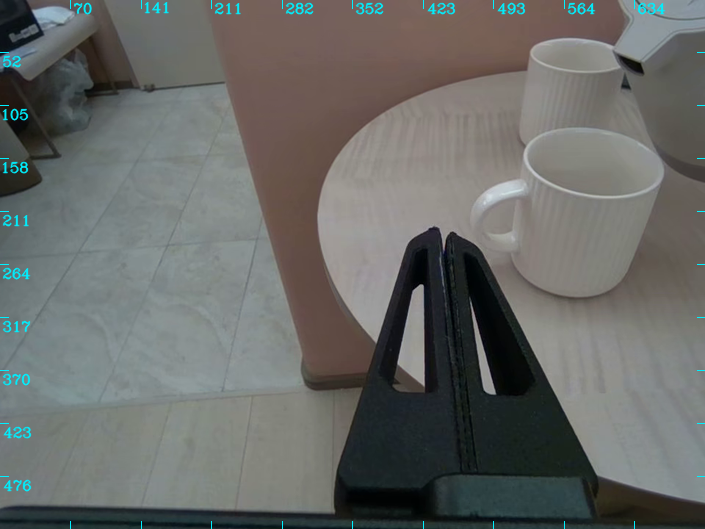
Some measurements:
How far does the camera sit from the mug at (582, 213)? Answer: 28.2 centimeters.
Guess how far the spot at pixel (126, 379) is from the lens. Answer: 114.7 centimeters.
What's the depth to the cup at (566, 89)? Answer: 42.0 centimeters.
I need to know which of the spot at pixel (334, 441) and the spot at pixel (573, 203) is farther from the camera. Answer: The spot at pixel (334, 441).
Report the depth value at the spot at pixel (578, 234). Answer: 29.2 centimeters.
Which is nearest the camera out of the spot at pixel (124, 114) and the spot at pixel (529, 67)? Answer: The spot at pixel (529, 67).
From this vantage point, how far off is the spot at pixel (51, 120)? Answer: 188.6 centimeters.
